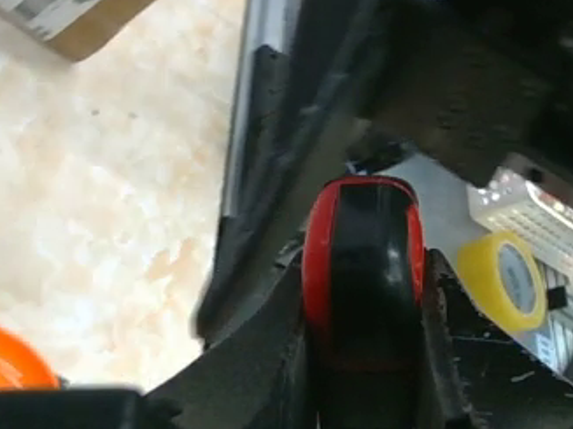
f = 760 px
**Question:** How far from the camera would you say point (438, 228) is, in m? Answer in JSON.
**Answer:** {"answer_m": 0.785}

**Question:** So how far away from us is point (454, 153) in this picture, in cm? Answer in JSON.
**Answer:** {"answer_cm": 19.9}

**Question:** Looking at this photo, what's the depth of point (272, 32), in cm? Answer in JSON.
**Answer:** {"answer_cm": 68.1}

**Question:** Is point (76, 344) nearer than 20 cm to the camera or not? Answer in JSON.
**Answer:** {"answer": false}

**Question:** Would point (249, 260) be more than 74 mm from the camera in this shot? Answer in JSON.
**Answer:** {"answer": true}

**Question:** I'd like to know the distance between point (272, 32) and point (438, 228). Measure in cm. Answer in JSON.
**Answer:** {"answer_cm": 26.9}

